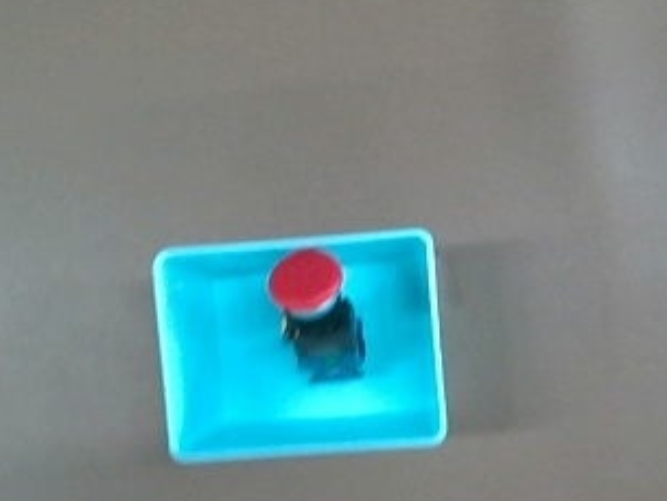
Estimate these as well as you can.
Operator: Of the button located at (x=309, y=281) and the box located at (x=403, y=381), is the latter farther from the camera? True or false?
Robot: true
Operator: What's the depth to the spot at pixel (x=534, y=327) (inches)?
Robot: Around 18.9in.
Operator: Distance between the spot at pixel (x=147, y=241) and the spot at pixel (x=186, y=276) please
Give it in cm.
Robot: About 5.5cm.
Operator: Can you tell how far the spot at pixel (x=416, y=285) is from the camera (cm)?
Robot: About 49.1cm.
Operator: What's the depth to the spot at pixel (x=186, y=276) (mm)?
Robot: Depth: 477mm.
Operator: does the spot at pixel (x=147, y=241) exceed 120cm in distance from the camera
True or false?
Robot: false
